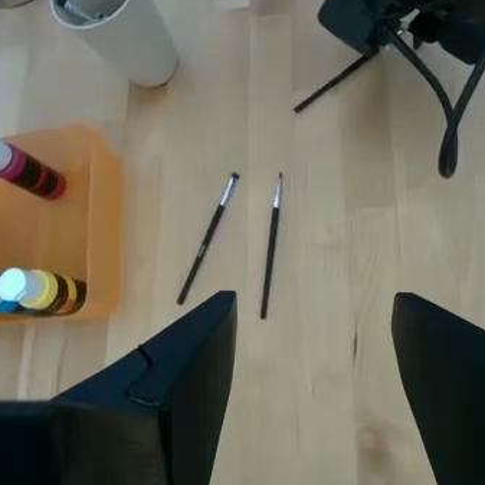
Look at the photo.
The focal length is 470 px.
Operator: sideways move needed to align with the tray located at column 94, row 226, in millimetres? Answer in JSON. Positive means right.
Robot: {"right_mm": -170}
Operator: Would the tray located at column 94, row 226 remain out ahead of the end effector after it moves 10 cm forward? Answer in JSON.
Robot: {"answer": true}
